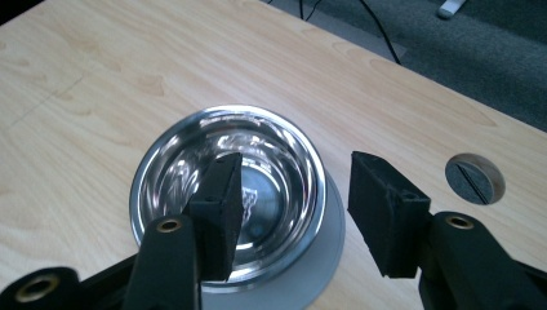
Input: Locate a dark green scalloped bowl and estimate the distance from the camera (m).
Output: Not in the image
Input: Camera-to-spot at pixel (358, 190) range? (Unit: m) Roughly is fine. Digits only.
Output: 0.10
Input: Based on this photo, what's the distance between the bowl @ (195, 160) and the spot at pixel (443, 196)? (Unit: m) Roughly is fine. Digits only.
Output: 0.21
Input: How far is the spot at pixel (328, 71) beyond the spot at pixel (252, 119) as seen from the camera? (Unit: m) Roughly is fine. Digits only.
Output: 0.09
